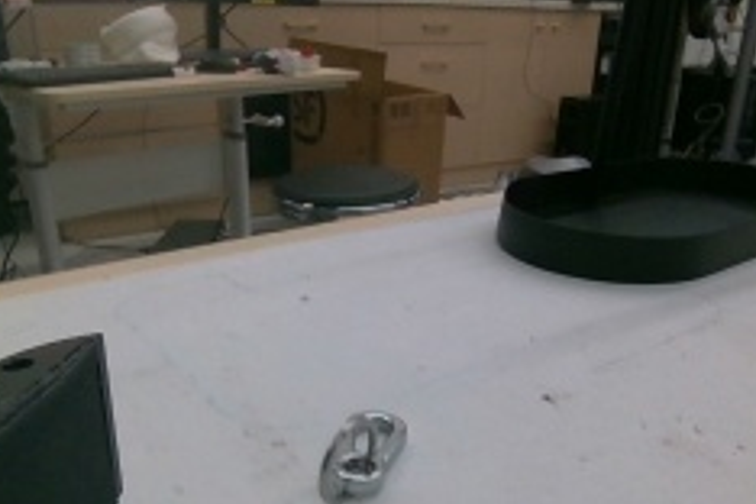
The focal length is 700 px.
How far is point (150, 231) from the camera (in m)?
2.29
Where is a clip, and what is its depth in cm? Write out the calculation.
Position in the image: (363, 453)
Opposite edges: (333, 443), (387, 474)
Size in pixels = √((387 − 333)² + (474 − 443)²) = 62 px
True size ≈ 2.2 cm
Depth = focal length × true size ÷ size in pixels = 700 × 2.2 ÷ 62 = 24.8 cm
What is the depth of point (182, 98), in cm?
142.6
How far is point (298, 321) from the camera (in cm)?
36.7
